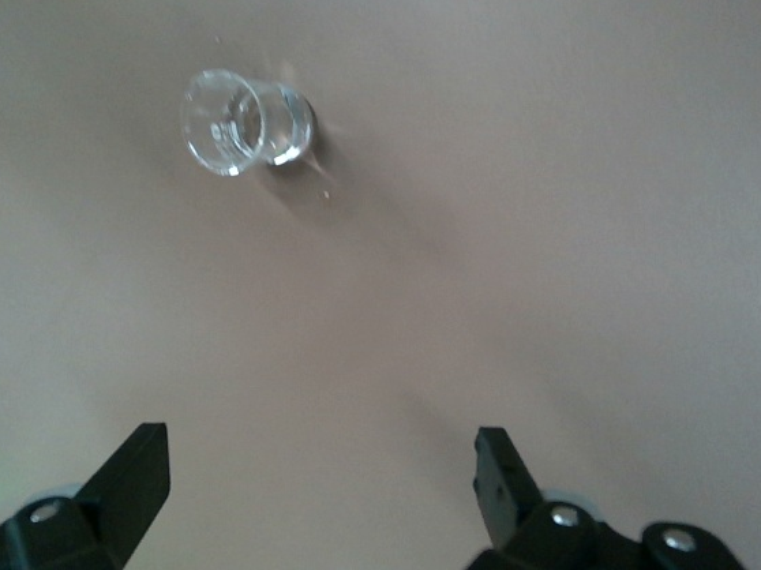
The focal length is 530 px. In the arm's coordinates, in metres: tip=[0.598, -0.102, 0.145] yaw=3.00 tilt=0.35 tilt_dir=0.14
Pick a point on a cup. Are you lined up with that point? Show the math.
Cup: at (244, 123)
Going straight down, the gripper lands at: (427, 296)
Error right in the picture ≈ -0.108 m
Error up in the picture ≈ 0.098 m
Picture right, in the arm's axes = (cos(yaw), sin(yaw)) = (cos(3.00), sin(3.00)) = (-0.990, 0.141)
Picture up, in the arm's axes = (-sin(yaw), cos(yaw)) = (-0.141, -0.990)
Move = error right × picture right + error up × picture up = -0.108 × (-0.990, 0.141) + 0.098 × (-0.141, -0.990) = (0.093, -0.112) m
New position = tip + move = (0.598, -0.102) + (0.093, -0.112) = (0.691, -0.214) m
Distance to move = √(0.093² + (-0.112)²) = 0.146 m
Lined up (within 0.02 m)? 0.146 ≥ 0.02, so no
